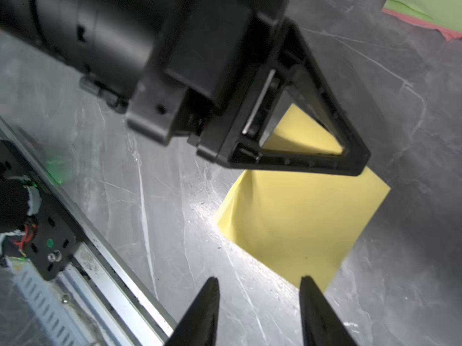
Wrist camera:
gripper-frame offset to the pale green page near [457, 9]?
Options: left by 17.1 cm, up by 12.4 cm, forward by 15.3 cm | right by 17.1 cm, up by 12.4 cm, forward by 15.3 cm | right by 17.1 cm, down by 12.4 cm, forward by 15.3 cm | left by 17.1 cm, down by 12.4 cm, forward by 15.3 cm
right by 17.1 cm, up by 12.4 cm, forward by 15.3 cm
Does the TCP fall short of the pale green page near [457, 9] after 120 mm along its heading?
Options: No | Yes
Yes
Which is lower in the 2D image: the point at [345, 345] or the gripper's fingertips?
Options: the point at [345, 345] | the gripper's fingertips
the point at [345, 345]
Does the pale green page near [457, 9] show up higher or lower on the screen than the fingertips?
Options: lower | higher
higher
